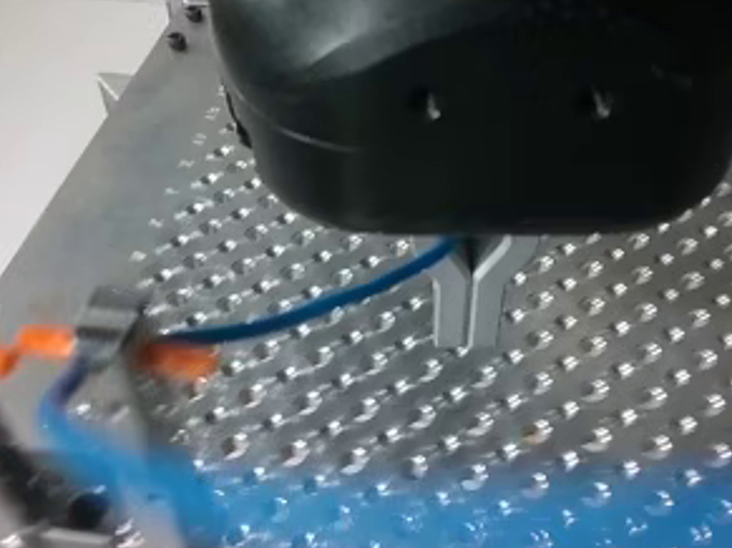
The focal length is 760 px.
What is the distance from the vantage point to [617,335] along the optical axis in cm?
28.7

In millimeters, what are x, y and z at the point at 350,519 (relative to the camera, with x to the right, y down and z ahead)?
(-5, 77, 240)

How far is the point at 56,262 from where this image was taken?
318mm

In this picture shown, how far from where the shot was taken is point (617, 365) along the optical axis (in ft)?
0.912

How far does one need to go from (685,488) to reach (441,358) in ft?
0.306

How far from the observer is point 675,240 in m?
0.321

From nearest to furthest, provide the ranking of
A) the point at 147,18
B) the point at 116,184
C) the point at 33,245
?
the point at 33,245 → the point at 116,184 → the point at 147,18

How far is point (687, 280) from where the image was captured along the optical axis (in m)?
0.309

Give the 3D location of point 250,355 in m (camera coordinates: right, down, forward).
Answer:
(-0.043, 0.030, 0.284)

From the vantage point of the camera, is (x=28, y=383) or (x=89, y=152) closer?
(x=28, y=383)

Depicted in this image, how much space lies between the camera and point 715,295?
30.0 centimetres

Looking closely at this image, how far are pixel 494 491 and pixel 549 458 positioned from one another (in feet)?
0.075

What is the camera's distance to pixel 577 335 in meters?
0.288

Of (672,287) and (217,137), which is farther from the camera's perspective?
(217,137)

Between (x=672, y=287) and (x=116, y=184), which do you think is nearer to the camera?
(x=672, y=287)

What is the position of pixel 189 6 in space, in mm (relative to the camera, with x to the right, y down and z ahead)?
(-101, -154, 448)

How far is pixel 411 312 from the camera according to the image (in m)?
0.298

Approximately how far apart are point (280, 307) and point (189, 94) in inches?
6.12

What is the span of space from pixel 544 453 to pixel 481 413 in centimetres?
2.5

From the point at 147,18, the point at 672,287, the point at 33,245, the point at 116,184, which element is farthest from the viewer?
the point at 147,18

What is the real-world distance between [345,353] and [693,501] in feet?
0.422

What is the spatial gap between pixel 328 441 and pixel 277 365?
0.121ft

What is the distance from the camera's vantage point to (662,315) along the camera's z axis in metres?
0.293
